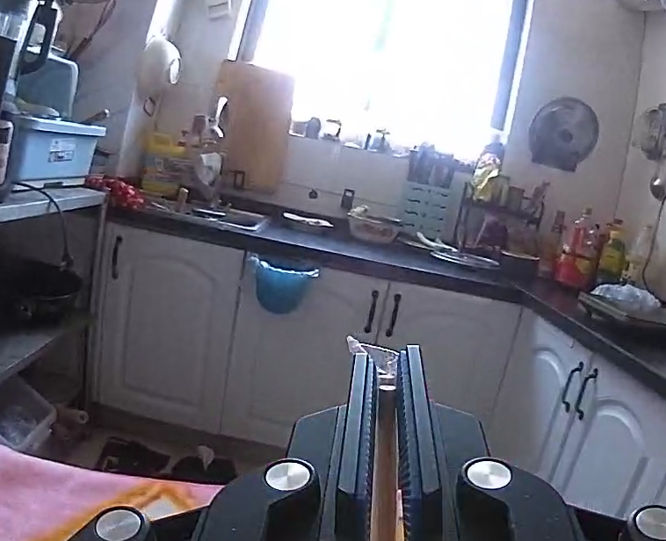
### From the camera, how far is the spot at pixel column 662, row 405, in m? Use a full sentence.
From where the picture was taken, the spot at pixel column 662, row 405 is about 0.82 metres away.

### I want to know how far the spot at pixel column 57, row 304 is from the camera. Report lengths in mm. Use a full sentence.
The camera sees the spot at pixel column 57, row 304 at a depth of 1282 millimetres.

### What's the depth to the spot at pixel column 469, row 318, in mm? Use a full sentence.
Looking through the camera, the spot at pixel column 469, row 318 is about 1541 millimetres away.

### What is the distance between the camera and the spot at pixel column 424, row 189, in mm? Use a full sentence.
The camera is separated from the spot at pixel column 424, row 189 by 2017 millimetres.

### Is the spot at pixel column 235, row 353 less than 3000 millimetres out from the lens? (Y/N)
Y

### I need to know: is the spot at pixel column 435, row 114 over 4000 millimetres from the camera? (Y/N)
N

